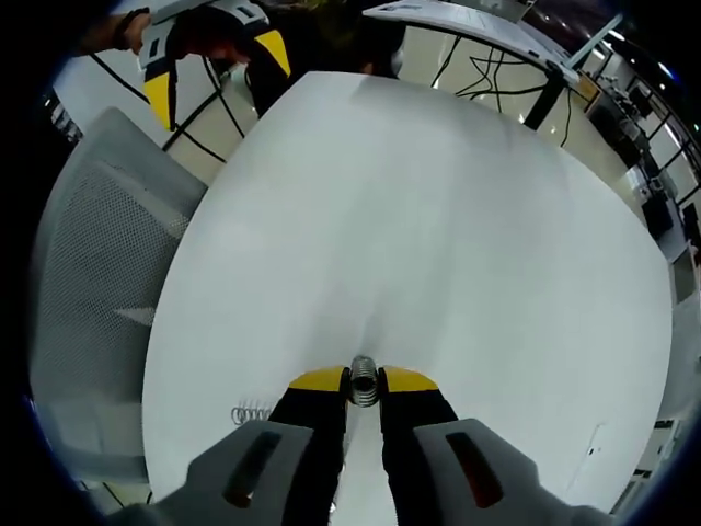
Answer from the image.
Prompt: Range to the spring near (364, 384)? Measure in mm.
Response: 105 mm

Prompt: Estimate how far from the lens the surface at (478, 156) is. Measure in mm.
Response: 228 mm

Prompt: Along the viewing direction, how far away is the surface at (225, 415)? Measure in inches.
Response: 5.7 in

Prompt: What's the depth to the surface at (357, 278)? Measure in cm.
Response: 18.3 cm

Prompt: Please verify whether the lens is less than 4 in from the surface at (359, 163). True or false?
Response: false

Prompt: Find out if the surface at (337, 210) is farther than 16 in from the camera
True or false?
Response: false

